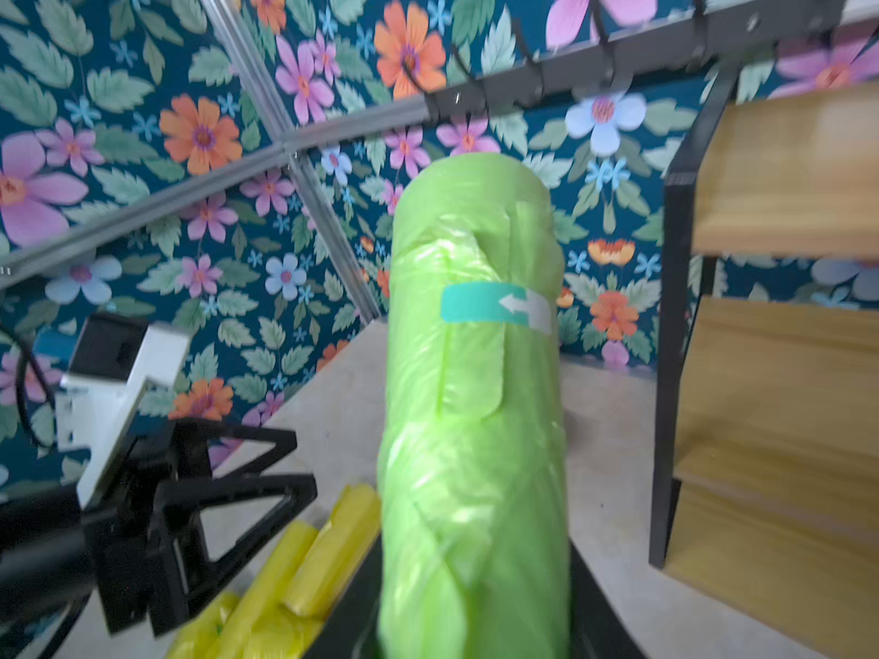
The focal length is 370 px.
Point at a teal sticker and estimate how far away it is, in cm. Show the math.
Position in the image: (476, 300)
Opposite edges: (442, 298), (550, 311)
Span in the image = √((550 - 442)² + (311 - 298)²) = 109 px
Physical span ≈ 2.6 cm
Depth = focal length · physical span / span in the image = 370 · 2.6 / 109 = 8.8 cm
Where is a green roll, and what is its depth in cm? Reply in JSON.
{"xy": [472, 451], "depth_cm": 7.0}
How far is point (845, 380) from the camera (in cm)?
27.2
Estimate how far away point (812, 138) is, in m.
0.197
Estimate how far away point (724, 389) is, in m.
0.297
